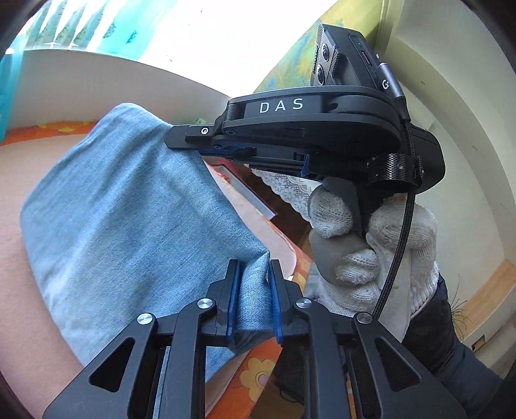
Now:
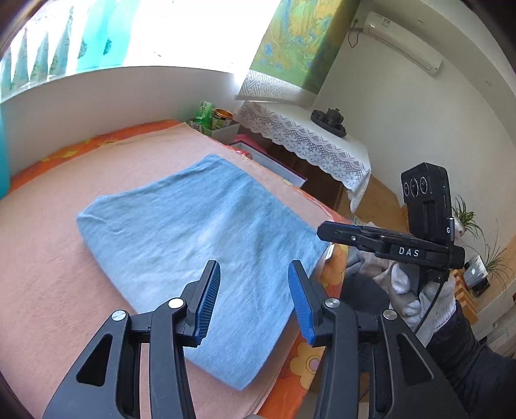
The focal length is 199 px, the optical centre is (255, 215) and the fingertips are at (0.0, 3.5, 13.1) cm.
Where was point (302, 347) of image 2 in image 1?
[253, 362]
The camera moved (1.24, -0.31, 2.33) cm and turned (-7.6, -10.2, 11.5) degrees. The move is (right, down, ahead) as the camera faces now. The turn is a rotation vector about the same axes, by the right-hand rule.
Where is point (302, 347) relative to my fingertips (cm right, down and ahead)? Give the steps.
Same point in image 1: (253, 362)
Lens distortion: too large to triangulate
Depth by eye ≈ 18.2 cm
Right of the camera ≈ 5.4 cm
Down from the camera ≈ 14.8 cm
From the fingertips = (right, down, depth) - fingertips = (5.4, 14.8, 18.2) - (0.0, 3.5, 13.1) = (5.4, 11.3, 5.1) cm
If I closed now, would that point be between the fingertips? no
